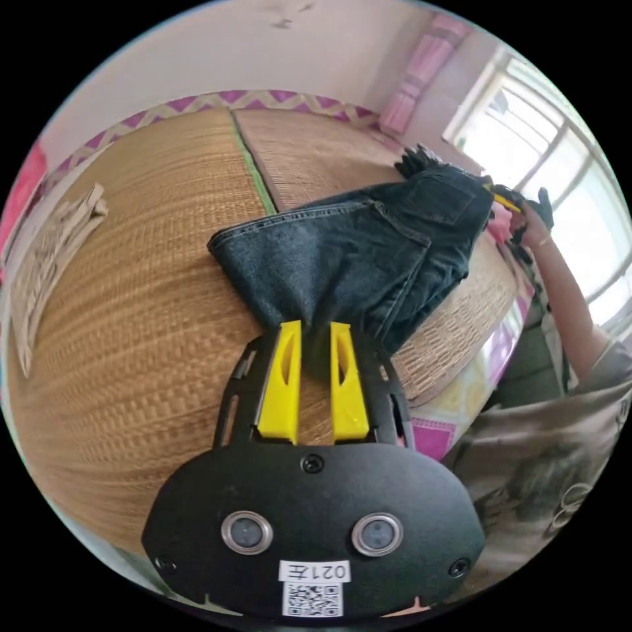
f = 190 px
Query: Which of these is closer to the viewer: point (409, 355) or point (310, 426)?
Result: In the comparison between point (409, 355) and point (310, 426), the closer to the camera is point (310, 426).
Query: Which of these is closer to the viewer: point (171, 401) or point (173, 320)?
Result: In the comparison between point (171, 401) and point (173, 320), the closer to the camera is point (171, 401).
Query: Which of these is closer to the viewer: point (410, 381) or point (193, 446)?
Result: In the comparison between point (410, 381) and point (193, 446), the closer to the camera is point (193, 446).
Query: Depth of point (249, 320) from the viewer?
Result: The range from the camera to point (249, 320) is 290 millimetres.
